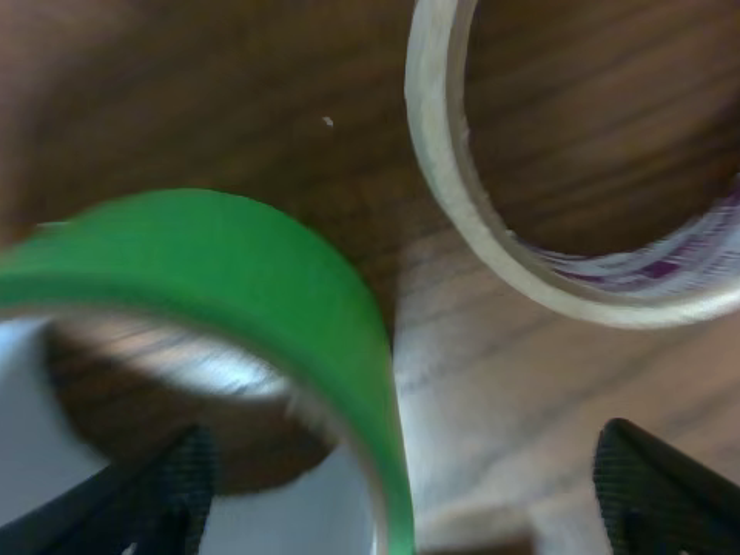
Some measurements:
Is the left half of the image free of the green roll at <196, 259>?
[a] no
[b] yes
[a]
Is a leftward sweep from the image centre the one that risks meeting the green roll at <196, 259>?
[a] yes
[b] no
[a]
